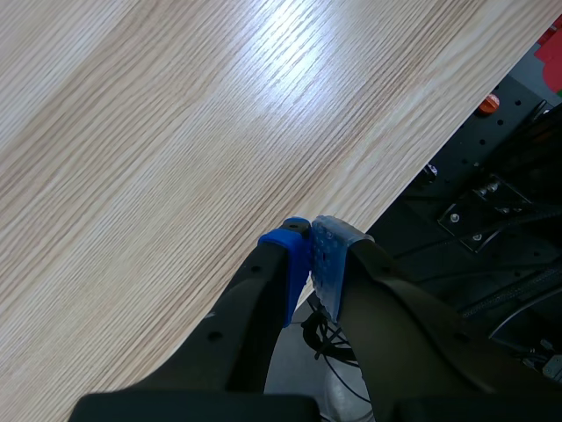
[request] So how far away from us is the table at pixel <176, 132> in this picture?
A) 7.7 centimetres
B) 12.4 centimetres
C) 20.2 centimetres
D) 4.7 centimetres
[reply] C
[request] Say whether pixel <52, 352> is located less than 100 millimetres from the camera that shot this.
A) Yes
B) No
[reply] B
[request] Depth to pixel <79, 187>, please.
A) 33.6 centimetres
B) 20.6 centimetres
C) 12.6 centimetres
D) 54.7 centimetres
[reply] B
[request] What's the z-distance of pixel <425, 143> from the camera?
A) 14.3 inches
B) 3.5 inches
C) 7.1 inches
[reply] C
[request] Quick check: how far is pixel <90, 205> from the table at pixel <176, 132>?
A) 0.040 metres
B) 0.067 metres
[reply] B
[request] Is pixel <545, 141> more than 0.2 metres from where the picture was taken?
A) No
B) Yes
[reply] B
